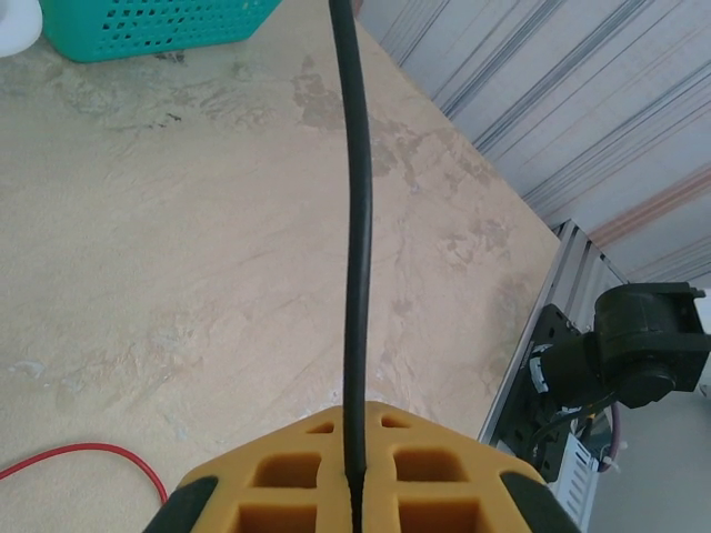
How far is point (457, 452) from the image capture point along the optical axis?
69mm

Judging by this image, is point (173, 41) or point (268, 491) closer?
point (268, 491)

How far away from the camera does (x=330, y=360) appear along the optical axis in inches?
12.97

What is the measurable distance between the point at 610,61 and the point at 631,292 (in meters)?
0.347

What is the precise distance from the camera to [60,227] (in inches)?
10.74

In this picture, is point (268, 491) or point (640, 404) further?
point (640, 404)

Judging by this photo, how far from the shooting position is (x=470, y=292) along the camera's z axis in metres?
0.454

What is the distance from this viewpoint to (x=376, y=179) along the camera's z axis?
46.2cm

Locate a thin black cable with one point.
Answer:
[356,222]

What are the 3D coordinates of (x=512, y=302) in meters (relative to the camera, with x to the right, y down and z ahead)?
(0.182, 0.044, 0.486)

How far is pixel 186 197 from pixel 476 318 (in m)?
0.296

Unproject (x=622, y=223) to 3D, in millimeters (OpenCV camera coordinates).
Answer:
(396, -58, 626)

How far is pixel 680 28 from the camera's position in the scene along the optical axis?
19.33 inches

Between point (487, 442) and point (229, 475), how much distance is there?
358mm

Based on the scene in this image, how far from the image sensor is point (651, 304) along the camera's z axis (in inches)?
13.40

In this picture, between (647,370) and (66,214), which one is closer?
(66,214)

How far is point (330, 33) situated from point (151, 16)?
0.946 ft

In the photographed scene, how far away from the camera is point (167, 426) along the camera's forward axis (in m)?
0.251
